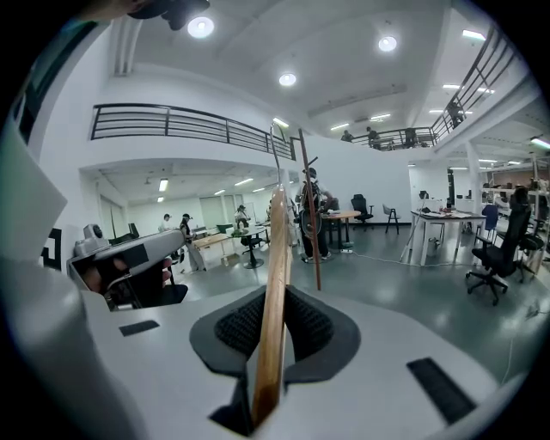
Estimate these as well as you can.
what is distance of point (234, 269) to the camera Point (234, 269) sits about 294.5 centimetres away.
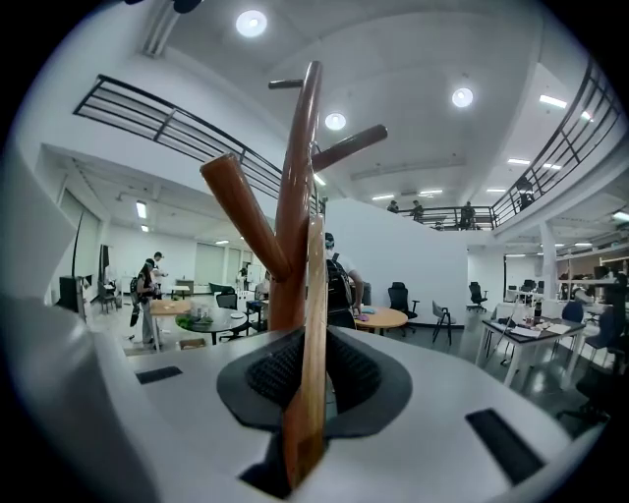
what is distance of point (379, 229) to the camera Point (379, 229) sits about 420.6 centimetres away.
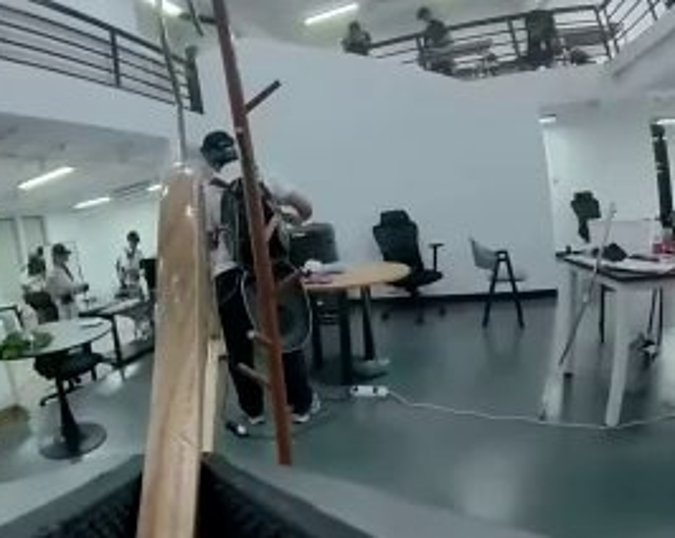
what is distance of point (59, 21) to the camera Point (59, 21) sits about 274.2 centimetres away.
